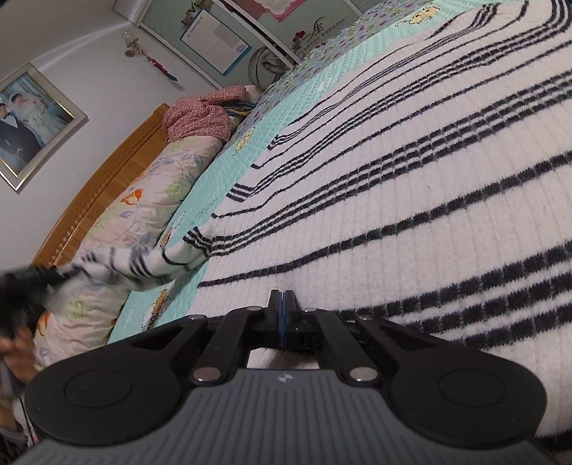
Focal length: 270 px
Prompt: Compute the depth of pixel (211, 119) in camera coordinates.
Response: 114.1 centimeters.

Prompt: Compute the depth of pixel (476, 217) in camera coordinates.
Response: 8.0 centimeters.

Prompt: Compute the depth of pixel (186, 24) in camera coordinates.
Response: 171.1 centimeters.

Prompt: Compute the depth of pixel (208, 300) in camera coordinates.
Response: 19.8 centimeters.

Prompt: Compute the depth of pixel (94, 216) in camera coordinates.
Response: 115.8 centimeters.

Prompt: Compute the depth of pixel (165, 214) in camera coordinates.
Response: 88.0 centimeters.

